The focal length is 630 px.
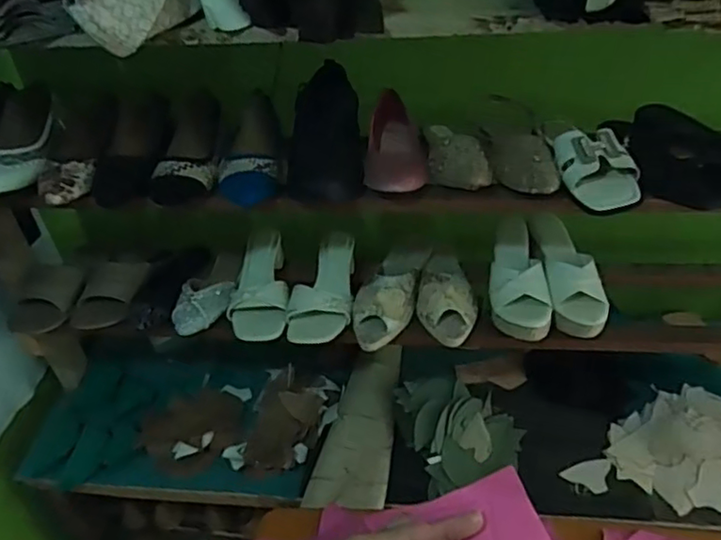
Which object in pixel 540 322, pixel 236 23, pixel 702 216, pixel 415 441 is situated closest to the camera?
pixel 236 23

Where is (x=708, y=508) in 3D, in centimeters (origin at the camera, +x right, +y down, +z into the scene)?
(53.1, 36.4, 96.4)

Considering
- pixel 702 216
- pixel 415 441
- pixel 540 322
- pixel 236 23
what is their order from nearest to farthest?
pixel 236 23 < pixel 540 322 < pixel 415 441 < pixel 702 216

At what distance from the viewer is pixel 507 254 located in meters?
0.992

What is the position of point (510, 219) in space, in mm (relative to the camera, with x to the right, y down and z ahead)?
(244, -82, 1028)

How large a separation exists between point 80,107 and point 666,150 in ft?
2.821

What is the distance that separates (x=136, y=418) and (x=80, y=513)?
0.262 meters

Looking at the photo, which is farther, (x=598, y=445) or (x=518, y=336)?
(x=598, y=445)

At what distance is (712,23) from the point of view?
0.607 metres

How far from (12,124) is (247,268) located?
39.5 centimetres

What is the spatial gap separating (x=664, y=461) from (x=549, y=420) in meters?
0.185

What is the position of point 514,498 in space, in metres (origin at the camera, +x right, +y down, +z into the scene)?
(0.102, 0.151, 0.418)

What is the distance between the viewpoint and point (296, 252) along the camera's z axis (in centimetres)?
111.4

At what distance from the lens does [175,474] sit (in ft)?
3.570

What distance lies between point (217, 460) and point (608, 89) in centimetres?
94.9

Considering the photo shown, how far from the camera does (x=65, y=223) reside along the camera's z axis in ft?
4.303

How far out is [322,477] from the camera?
0.991m

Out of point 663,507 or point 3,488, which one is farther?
point 3,488

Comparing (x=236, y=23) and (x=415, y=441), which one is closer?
(x=236, y=23)

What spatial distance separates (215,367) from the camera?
124.0 centimetres

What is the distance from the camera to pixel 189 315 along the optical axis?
98.5 centimetres

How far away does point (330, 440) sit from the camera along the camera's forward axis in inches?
41.19

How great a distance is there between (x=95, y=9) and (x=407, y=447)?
2.494ft
